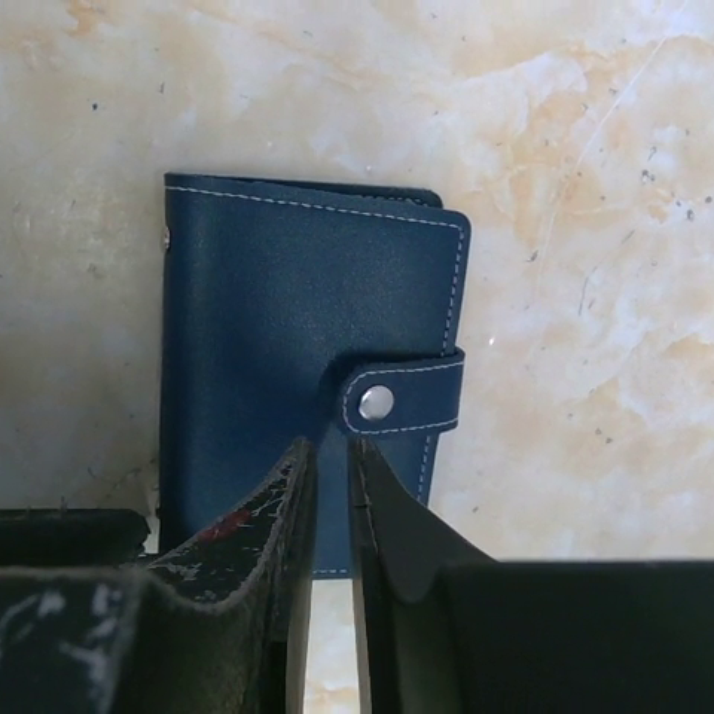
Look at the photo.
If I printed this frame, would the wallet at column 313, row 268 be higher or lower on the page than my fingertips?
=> Higher.
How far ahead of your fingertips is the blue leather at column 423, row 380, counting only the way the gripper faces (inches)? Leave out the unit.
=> 1.0
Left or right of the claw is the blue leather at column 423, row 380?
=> right
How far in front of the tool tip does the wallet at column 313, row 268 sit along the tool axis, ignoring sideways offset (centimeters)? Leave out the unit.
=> 4.2
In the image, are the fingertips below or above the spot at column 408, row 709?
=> Above.
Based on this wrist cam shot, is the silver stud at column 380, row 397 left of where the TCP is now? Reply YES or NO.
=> NO.
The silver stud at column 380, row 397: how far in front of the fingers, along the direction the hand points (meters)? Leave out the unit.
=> 0.021
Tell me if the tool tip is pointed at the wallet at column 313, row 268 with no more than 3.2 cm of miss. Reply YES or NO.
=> YES.
